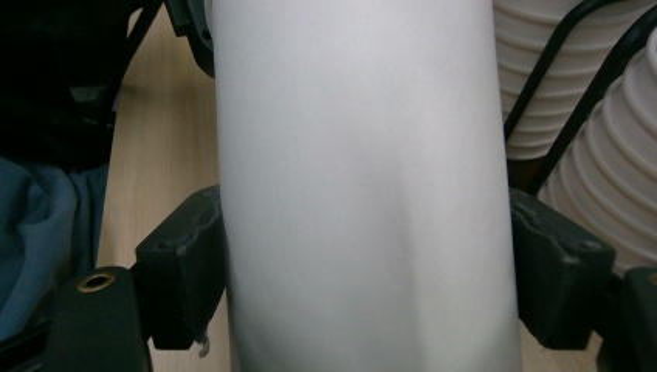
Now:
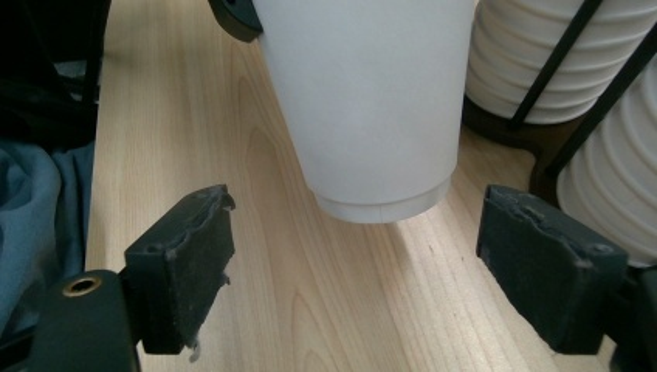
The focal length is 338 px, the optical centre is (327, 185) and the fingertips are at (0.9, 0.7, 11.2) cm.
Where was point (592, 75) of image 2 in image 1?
[551, 120]
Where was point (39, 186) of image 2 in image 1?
[59, 203]
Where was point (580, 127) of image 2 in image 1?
[547, 158]
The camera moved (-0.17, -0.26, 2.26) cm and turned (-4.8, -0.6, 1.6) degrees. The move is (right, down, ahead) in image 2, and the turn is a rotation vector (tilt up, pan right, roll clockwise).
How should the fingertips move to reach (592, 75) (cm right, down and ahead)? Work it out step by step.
Same point in image 1: (551, 120)
Lens distortion: small
Without the rotation = (551, 120) rotated by (4.8, 0.6, -1.6) degrees = (559, 83)
Disparity in x = 559 - 592 = -33 px
Pixels from centre = 559 - 327 = 232 px
Depth = (focal length · move right - pixels from centre · move ahead) / disparity = (338 · (-0.17) - 232 · 2.26) / (-33) = (-57.46 - 524.32) / (-33) = -581.78 / (-33) = 17.6 cm
Right of the camera ≈ 14.0 cm
Down from the camera ≈ -5.8 cm
From the fingertips = (right, down, depth) - fingertips = (14.0, -5.8, 17.6) - (0.9, 0.7, 11.2) = (13.1, -6.5, 6.4) cm
Between the fingers? no
